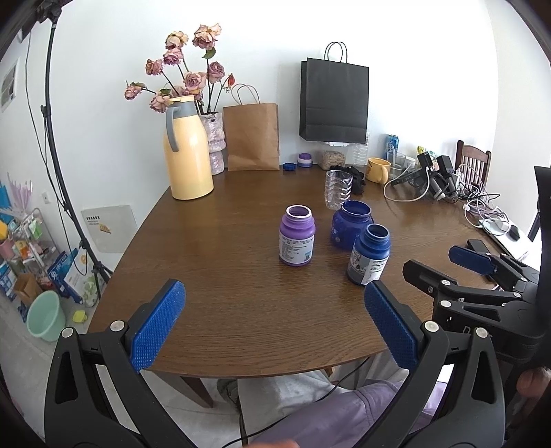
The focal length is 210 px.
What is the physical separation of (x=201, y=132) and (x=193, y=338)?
1.633 ft

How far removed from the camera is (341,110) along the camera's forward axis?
643mm

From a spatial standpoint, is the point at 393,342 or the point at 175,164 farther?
the point at 175,164

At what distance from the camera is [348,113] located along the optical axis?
65.0 cm

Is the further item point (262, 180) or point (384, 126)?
point (384, 126)

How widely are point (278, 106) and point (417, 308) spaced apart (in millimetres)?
750

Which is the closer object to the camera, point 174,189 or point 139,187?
point 174,189

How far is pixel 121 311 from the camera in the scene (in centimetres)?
26.6

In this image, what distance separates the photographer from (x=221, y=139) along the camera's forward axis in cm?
67.8

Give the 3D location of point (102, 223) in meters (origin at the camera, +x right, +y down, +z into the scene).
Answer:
(-0.882, -0.004, 0.814)

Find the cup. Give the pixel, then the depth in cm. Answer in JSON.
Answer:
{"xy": [338, 189], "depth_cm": 49.5}

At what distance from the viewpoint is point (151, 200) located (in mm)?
808

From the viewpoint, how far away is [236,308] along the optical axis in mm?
296

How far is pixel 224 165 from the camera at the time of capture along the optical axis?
75.9 cm

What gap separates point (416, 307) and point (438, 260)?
162 millimetres

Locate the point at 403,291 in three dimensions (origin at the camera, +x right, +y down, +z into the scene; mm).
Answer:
(220, 117, 308)

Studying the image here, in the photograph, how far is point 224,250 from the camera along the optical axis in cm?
40.5

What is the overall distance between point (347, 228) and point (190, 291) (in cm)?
30.0
